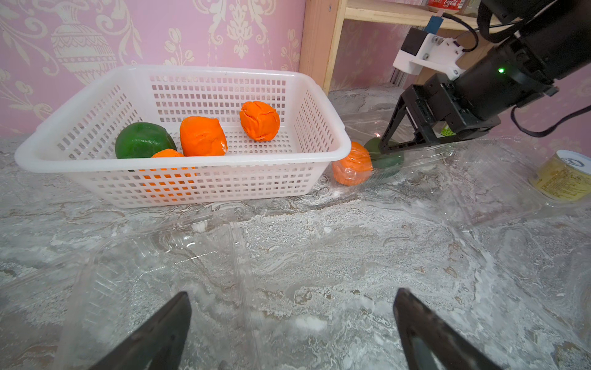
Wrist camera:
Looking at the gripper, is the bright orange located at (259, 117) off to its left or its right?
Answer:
left
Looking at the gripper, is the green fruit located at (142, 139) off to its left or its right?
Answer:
left
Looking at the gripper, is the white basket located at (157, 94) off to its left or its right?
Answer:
left
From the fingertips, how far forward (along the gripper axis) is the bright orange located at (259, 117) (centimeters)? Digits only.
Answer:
32.9
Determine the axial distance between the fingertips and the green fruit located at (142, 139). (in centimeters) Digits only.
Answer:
22.0
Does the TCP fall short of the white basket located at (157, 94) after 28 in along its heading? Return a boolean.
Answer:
false
